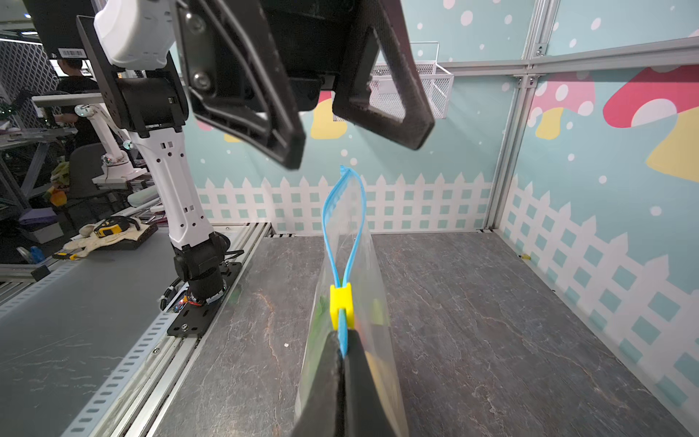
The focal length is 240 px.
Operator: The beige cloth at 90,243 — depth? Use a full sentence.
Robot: The camera sees the beige cloth at 90,243 at a depth of 69.5 cm.
